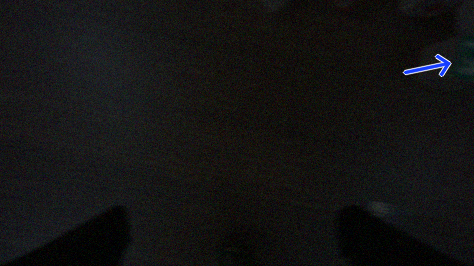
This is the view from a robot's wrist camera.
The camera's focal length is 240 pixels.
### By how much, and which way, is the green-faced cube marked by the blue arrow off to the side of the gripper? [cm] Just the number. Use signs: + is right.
14.9

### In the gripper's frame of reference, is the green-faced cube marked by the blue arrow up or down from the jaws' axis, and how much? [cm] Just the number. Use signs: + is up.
4.3

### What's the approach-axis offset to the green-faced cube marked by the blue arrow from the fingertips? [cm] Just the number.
10.3

